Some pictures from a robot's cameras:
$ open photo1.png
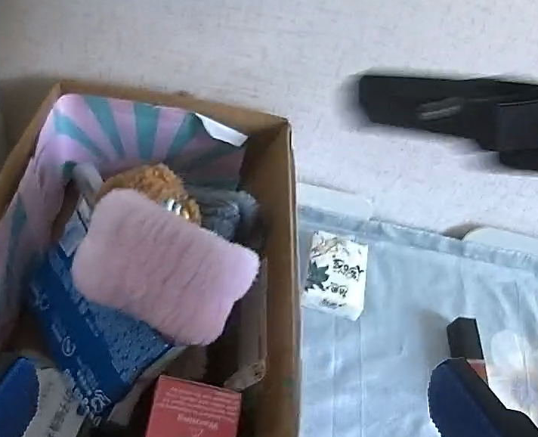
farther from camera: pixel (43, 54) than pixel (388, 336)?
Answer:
no
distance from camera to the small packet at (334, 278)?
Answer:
approx. 0.385 m
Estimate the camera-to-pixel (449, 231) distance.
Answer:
approx. 0.438 m
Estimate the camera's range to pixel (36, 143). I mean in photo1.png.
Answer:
approx. 0.276 m
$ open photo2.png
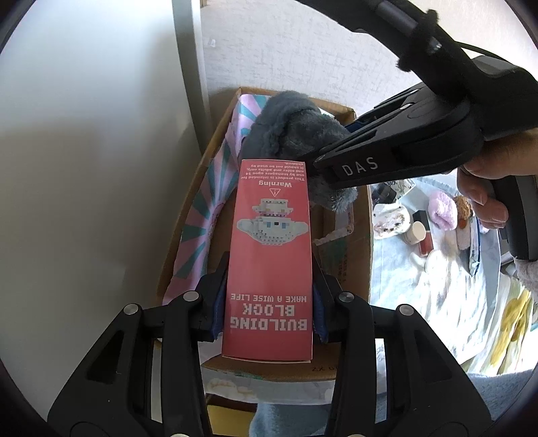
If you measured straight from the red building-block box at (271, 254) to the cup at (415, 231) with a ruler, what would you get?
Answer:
approx. 0.324 m
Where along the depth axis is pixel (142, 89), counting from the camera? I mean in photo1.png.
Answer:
approx. 0.317 m
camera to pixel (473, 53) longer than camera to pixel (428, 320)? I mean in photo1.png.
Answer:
no
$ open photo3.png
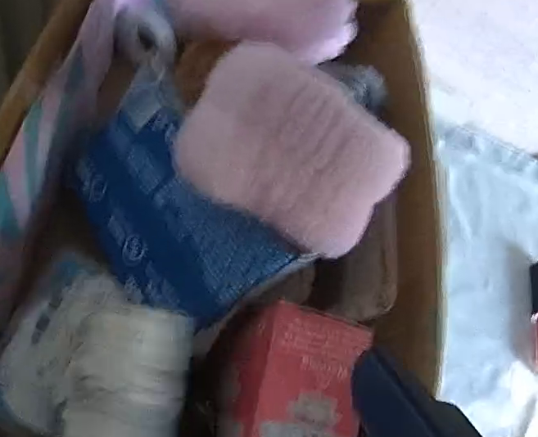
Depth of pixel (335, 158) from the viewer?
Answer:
approx. 0.177 m
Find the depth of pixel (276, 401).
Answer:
approx. 0.163 m
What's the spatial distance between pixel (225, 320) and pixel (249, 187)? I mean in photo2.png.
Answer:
approx. 0.071 m
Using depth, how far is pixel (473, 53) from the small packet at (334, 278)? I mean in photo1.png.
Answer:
approx. 0.213 m
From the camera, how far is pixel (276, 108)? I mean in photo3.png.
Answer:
approx. 0.171 m
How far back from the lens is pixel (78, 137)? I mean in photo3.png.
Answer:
approx. 0.225 m
